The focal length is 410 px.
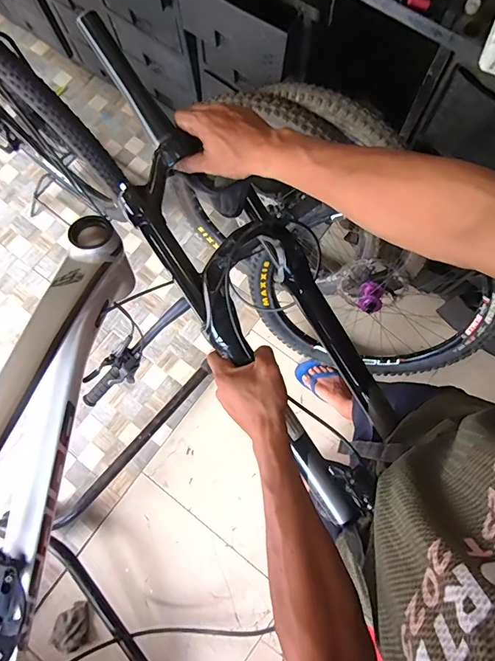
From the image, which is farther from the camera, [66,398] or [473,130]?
[473,130]

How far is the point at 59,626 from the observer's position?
4.171ft

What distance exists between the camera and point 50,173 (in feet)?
4.907

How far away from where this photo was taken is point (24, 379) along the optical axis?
438mm

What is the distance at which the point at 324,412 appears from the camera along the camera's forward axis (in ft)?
4.677

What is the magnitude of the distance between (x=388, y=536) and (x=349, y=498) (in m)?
0.192

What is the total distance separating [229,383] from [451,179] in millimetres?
314

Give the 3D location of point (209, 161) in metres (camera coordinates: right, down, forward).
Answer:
(-0.045, -0.206, 0.497)

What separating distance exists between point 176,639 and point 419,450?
49.02 inches

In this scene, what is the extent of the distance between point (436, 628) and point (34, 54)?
227.9 cm

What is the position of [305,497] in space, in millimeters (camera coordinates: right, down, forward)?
(63, 179, 445)

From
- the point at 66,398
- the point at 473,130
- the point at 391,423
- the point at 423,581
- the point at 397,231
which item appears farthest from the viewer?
the point at 473,130

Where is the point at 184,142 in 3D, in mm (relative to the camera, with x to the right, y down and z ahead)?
(-77, -231, 504)

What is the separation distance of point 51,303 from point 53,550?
1.060m

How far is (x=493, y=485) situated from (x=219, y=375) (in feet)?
1.015

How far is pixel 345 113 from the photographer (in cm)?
88.0

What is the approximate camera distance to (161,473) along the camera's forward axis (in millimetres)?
1370

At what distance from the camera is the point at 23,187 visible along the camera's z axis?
1.614 m

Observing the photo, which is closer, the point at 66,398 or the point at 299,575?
the point at 299,575

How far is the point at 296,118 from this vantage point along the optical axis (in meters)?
0.902

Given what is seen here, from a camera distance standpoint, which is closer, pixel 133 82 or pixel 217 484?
pixel 133 82

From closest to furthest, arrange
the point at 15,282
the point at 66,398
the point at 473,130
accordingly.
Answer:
the point at 66,398 < the point at 473,130 < the point at 15,282

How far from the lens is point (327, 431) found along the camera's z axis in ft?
4.478
